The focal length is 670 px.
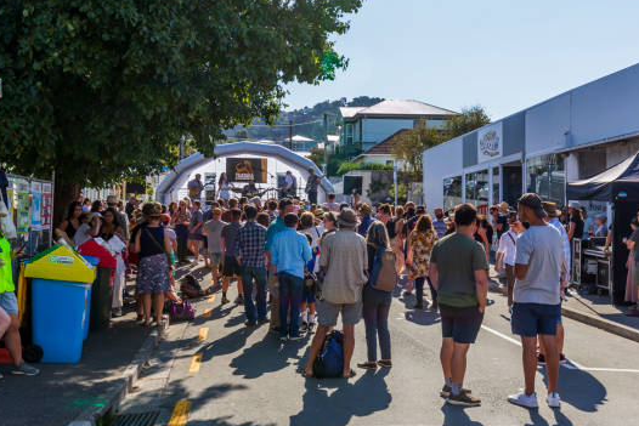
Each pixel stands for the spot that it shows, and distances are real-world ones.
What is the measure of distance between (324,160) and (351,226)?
70749 millimetres

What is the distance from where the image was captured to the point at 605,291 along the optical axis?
14.7 m

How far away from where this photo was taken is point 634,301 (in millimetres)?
12485

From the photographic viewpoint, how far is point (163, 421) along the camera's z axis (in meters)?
6.21

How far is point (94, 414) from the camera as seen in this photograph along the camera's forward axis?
5.99 metres

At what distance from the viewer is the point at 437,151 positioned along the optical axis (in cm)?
3600

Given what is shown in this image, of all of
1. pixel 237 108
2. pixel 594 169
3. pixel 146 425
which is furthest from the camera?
pixel 594 169

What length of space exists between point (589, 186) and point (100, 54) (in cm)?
967

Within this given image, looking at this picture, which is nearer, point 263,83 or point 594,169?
point 263,83

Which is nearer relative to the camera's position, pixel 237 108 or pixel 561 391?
pixel 561 391

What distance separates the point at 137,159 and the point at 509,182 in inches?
755

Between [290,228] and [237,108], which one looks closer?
[290,228]

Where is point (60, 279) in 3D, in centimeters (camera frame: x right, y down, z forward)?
(-308, 79, 801)

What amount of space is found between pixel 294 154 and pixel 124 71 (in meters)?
27.2

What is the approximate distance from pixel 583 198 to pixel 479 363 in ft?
21.9

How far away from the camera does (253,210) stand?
10717 mm

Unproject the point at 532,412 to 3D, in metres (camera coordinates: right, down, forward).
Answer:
(2.00, 1.87, 6.33)

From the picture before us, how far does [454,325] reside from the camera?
6617mm

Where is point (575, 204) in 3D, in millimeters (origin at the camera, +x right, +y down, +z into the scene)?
(7110, -236, 18765)

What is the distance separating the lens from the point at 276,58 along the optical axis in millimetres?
10123

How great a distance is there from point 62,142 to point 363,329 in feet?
17.4

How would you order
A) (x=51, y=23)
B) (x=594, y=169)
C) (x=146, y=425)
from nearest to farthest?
(x=146, y=425), (x=51, y=23), (x=594, y=169)

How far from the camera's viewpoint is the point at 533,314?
651 centimetres
